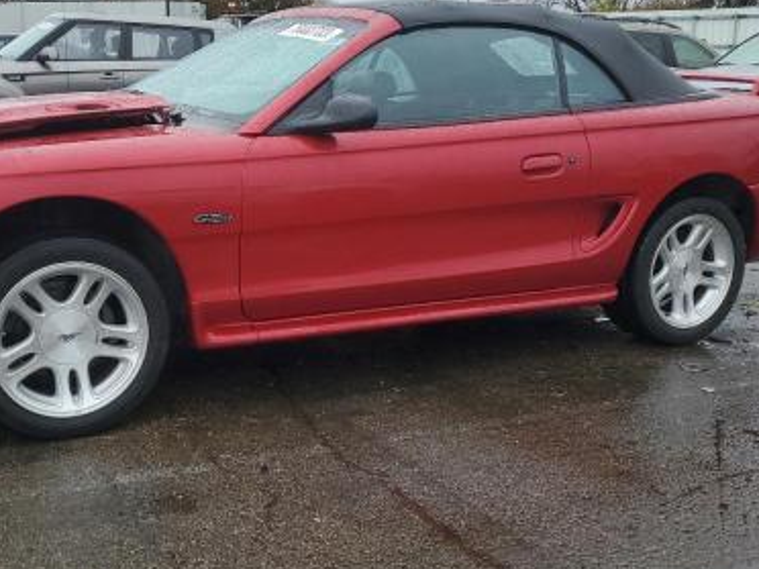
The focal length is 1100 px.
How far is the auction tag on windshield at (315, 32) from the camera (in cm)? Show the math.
Endpoints: (282, 31), (341, 35)
Physical size ≈ 25.6 cm
Size in pixels = √((341 − 282)² + (35 − 31)²) = 59 px
Distance from the camera = focal length × physical size ÷ size in pixels = 1100 × 25.6 ÷ 59 = 477.3 cm
